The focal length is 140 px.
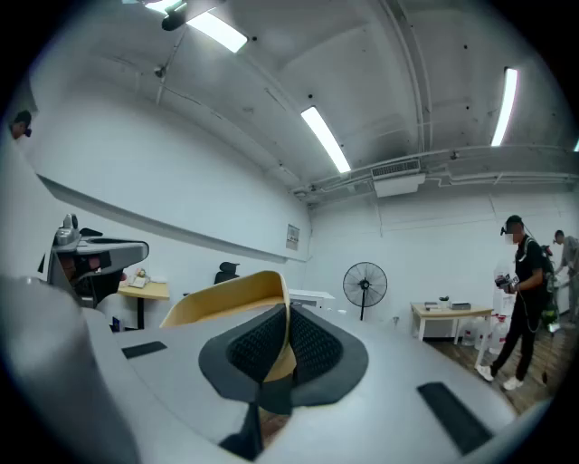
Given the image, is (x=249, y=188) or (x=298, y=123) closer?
(x=298, y=123)

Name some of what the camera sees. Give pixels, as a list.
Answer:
- person (520, 300)

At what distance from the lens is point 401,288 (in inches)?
81.49

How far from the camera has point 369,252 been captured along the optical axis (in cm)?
265.2

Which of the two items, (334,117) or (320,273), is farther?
(320,273)

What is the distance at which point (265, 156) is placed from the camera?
229.3 cm

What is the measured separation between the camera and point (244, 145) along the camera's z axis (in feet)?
6.767

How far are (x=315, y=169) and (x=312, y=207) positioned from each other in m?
1.234

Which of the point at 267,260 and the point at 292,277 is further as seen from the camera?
the point at 292,277

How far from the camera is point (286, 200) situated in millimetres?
3079

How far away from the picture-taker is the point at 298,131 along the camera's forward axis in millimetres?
1959

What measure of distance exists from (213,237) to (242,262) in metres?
0.696

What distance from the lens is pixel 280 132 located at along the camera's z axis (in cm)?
199.9

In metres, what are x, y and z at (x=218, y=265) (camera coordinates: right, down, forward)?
(-1.101, 0.500, 1.930)

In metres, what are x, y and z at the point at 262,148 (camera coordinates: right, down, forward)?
(-0.451, -1.425, 2.029)

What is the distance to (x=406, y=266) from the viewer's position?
210.9 centimetres

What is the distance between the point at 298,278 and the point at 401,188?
304.2 cm

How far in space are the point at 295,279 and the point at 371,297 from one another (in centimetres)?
173.6
